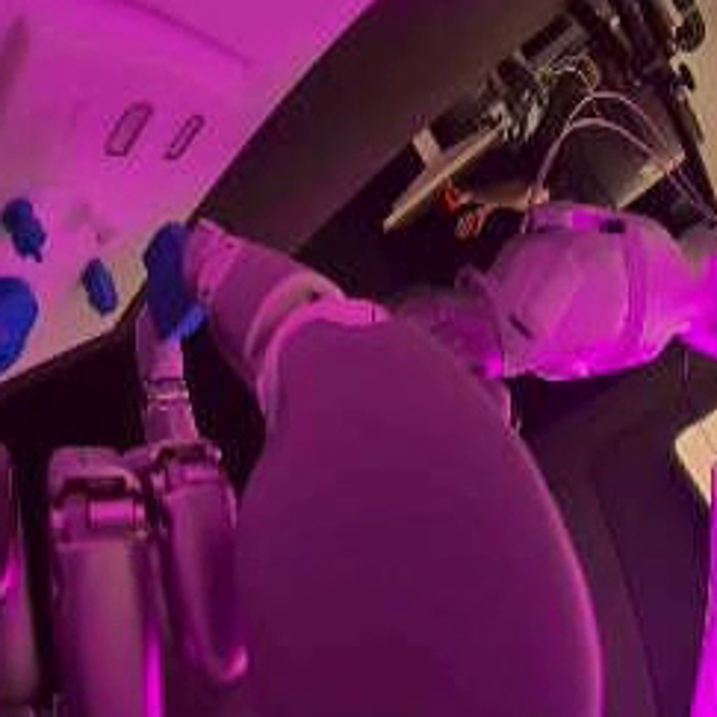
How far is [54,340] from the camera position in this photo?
8.91 inches

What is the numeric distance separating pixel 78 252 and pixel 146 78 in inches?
3.95

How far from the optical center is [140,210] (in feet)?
0.62

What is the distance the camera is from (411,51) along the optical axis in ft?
0.96

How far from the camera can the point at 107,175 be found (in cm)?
14.1

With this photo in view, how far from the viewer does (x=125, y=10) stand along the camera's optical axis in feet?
0.29

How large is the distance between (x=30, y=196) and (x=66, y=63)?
0.190ft

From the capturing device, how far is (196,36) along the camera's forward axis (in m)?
0.12

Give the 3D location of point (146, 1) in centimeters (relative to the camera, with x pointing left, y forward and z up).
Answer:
(5.8, 9.2, 9.0)

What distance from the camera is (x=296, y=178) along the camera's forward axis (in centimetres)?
37.2

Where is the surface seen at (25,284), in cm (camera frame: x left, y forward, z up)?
(15.7, 14.4, 3.4)

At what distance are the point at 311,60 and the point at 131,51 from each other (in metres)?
0.12

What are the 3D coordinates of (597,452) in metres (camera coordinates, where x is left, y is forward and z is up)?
(-1.407, 2.122, -0.392)

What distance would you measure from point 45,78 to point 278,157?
225 mm

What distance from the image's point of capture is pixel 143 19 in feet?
0.32

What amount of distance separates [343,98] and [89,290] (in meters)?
0.21

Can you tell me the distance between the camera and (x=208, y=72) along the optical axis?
144mm
